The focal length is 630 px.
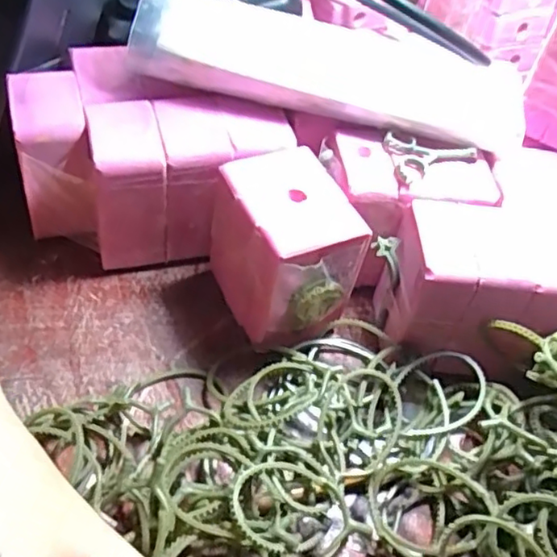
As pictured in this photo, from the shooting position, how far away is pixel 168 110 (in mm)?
282

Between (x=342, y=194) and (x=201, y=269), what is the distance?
0.09 metres

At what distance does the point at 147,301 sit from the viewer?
0.30 m

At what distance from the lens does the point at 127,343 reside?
285 millimetres

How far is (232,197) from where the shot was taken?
25.7 centimetres

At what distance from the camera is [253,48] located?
1.117 feet

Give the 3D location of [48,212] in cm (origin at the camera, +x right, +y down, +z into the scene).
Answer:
(-10.7, -3.1, 29.1)

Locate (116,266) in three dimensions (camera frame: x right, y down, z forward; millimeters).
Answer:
(-79, -6, 304)

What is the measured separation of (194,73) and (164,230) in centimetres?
7.3

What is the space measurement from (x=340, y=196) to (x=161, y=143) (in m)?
0.08

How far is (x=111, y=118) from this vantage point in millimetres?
273

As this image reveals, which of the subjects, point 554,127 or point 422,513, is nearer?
point 422,513

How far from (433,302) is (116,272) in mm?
152

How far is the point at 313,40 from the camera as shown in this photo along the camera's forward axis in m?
0.32

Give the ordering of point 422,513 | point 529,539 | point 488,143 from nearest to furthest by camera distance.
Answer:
point 529,539
point 422,513
point 488,143

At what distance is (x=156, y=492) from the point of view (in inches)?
8.61

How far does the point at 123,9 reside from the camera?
0.32m

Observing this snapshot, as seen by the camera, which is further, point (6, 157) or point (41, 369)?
point (6, 157)

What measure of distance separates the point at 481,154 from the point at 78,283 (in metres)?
0.20

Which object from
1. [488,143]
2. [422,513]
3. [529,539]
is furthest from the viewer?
[488,143]

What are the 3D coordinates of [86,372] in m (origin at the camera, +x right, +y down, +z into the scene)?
(-0.083, 0.040, 0.272)

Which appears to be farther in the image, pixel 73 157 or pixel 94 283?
pixel 94 283

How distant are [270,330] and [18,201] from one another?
148 millimetres
